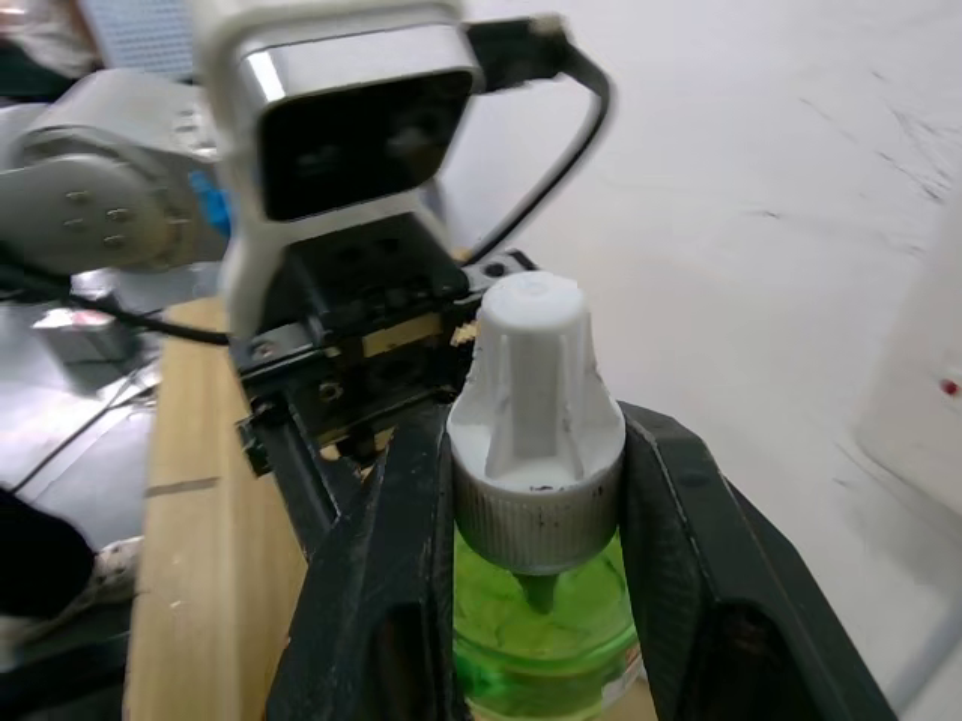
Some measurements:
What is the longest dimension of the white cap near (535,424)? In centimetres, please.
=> Around 4.5 centimetres, longest side.
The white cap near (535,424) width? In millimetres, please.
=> The white cap near (535,424): about 25 millimetres.
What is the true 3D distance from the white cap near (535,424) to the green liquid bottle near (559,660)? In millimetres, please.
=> Somewhere around 44 millimetres.
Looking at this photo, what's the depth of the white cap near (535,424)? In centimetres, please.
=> Maybe 8.0 centimetres.
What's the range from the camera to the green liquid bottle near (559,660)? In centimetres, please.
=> The green liquid bottle near (559,660) sits about 9.6 centimetres away.
